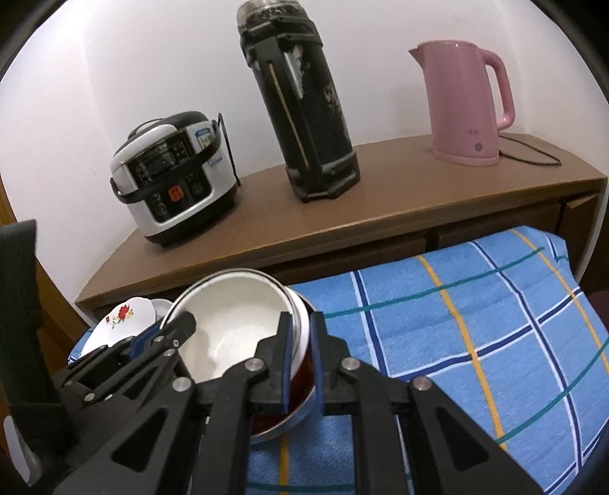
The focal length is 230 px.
**How far apart, point to point, are the point at [139, 220] and the point at [260, 73]? In millimeters, please.**
About 300mm.

**Looking at this photo, what's the depth of the point at [263, 85]? In millimeters, please.**
About 246mm.

**How far away does the point at [164, 140] sit from the point where this was shot? In millimeters, please.**
About 267mm.

**I want to know how far the point at [98, 289] is from the camera. In millimeters, please.**
About 352mm.

